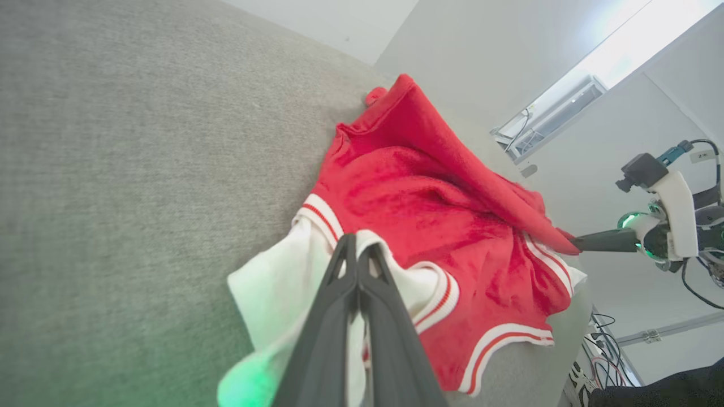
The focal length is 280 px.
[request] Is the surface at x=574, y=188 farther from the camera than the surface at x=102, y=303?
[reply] yes
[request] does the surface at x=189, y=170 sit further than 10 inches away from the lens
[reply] no
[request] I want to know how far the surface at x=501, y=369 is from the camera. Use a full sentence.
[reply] Relative to the camera, the surface at x=501, y=369 sits at a depth of 8.2 inches.
